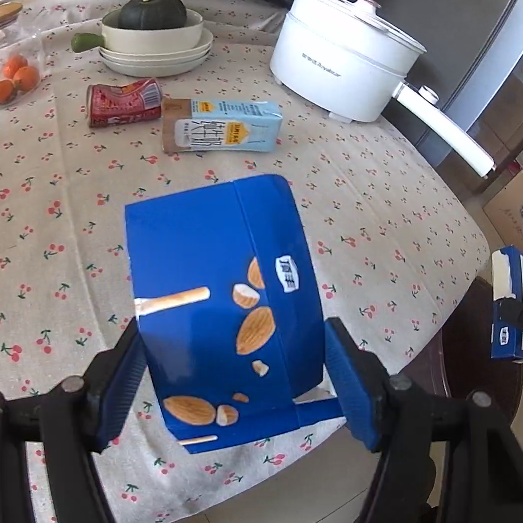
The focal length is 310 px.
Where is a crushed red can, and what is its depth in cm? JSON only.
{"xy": [138, 100], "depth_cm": 28.6}
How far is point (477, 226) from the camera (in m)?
0.402
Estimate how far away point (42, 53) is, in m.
0.334
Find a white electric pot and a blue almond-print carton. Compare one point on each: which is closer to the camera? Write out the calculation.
White electric pot: at (346, 60), depth ~ 34.9 cm
Blue almond-print carton: at (224, 284), depth ~ 10.5 cm
Comparison: 10.5 < 34.9
Closer: blue almond-print carton
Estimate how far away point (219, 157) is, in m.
0.313
